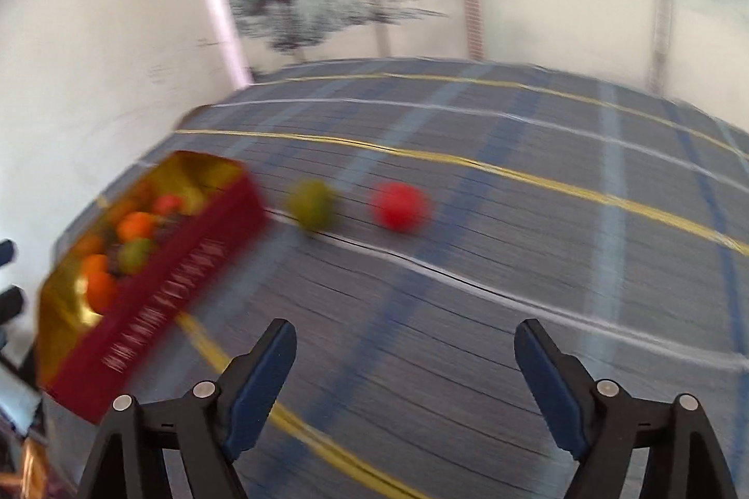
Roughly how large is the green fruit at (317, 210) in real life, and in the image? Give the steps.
Real size ≈ 3.6 cm
Endpoints: (297, 184), (330, 226)
Size in the image = √((330 - 297)² + (226 - 184)²) = 53 px
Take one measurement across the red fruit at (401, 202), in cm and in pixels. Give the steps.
Real size ≈ 3.2 cm
Endpoints: (396, 233), (405, 183)
Size in the image = √((405 - 396)² + (233 - 183)²) = 51 px
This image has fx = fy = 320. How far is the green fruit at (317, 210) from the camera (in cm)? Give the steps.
Depth = focal length · real size / size in the image = 320 · 3.6 / 53 = 21.7 cm
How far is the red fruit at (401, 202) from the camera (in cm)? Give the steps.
Depth = focal length · real size / size in the image = 320 · 3.2 / 51 = 20.1 cm
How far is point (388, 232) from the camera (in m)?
0.208
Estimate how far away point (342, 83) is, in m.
0.481
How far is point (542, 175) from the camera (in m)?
0.231
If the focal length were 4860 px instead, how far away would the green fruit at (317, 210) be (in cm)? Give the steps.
Depth = focal length · real size / size in the image = 4860 · 3.6 / 53 = 330.1 cm
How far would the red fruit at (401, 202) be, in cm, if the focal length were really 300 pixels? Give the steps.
Depth = focal length · real size / size in the image = 300 · 3.2 / 51 = 18.8 cm
